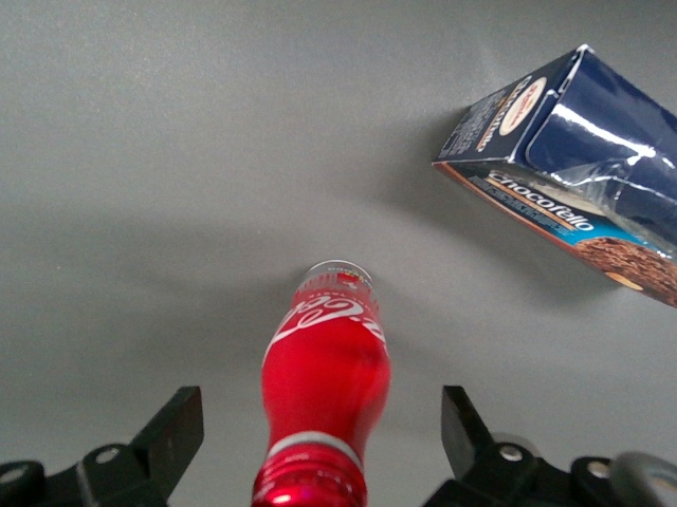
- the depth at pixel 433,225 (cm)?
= 26.6
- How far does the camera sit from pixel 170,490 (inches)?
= 4.5
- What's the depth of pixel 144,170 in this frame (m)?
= 0.256
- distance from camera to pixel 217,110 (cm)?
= 25.0
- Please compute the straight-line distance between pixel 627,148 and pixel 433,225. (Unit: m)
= 0.136
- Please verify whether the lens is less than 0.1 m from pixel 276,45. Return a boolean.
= False
